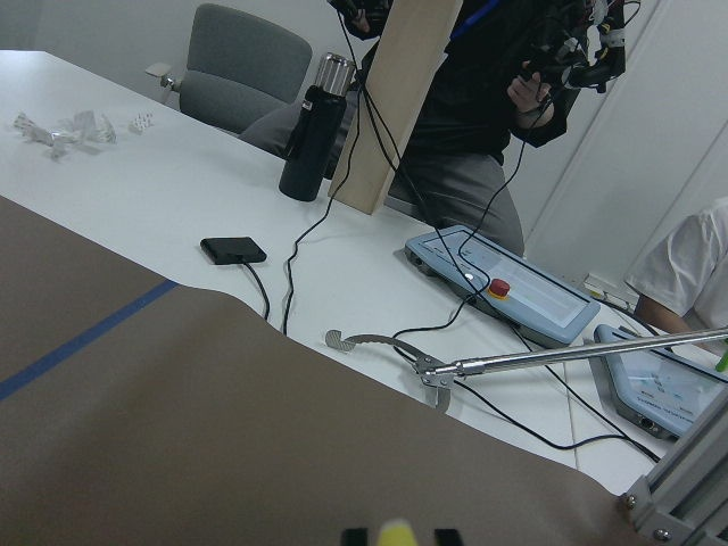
Which of the two, the surface at (553, 59) or the surface at (448, 171), is further from the camera?
surface at (448, 171)
I need to know: is the surface at (281, 346) over 20 cm from the camera? (Y/N)
Y
Please identify which of the surface at (651, 65) and the surface at (129, 515) is nearest the camera.
surface at (129, 515)
Does the camera see the surface at (418, 208) from a shorter distance than the surface at (576, 233)? (Y/N)
Y
